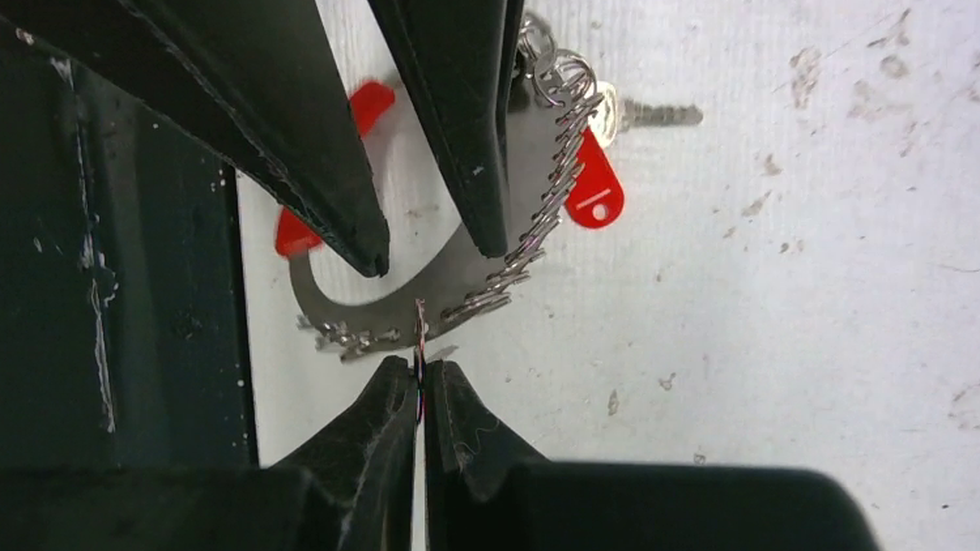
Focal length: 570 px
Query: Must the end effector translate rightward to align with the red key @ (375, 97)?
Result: No
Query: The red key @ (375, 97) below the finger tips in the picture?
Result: No
